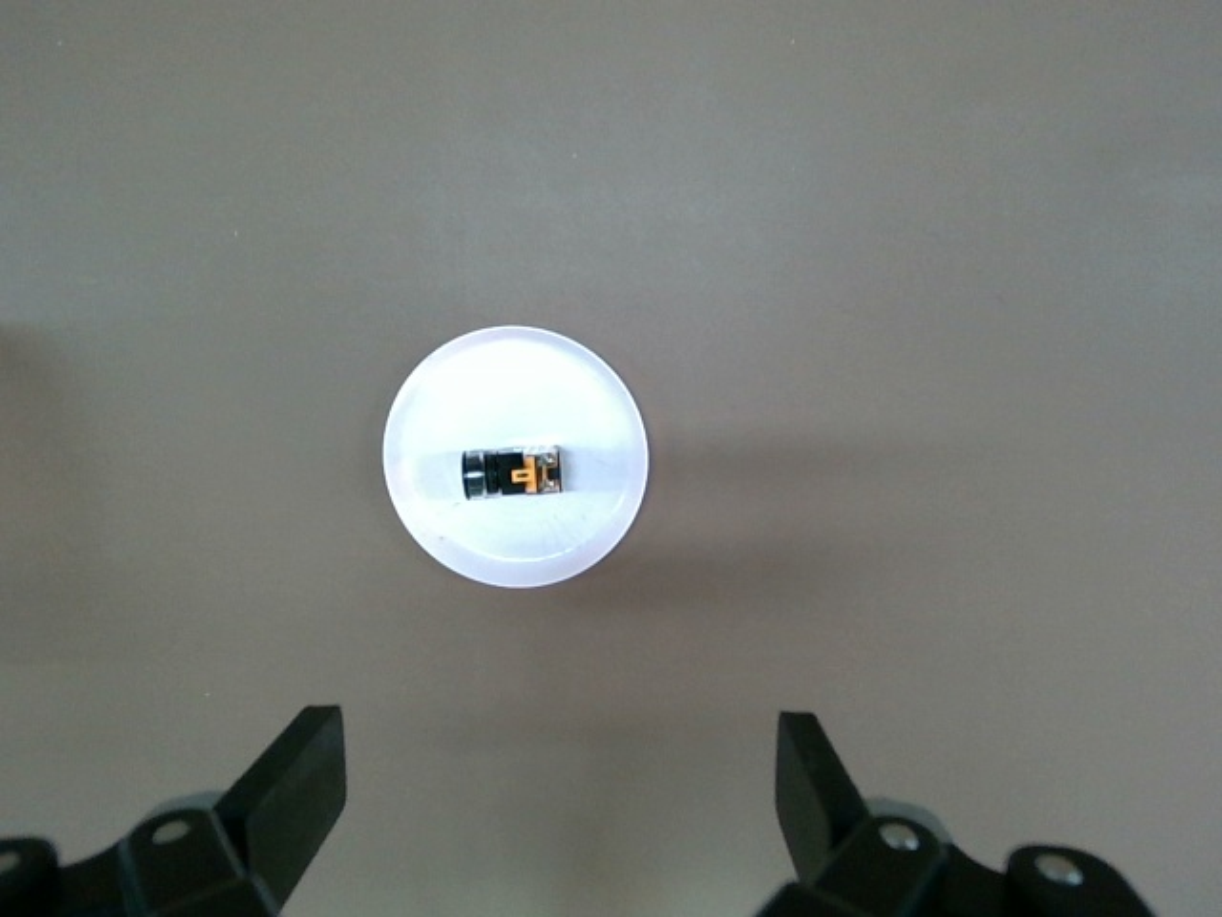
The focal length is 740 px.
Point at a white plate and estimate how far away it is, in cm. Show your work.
Pixel: (499, 386)
Edges: (384, 457), (646, 457)
Size in pixels = 646 - 384 = 262 px
Real size ≈ 18.6 cm
Distance = focal length × real size / size in pixels = 740 × 18.6 / 262 = 52.5 cm
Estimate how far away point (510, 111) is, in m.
0.49
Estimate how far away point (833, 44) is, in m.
0.48
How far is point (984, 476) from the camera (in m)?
0.53
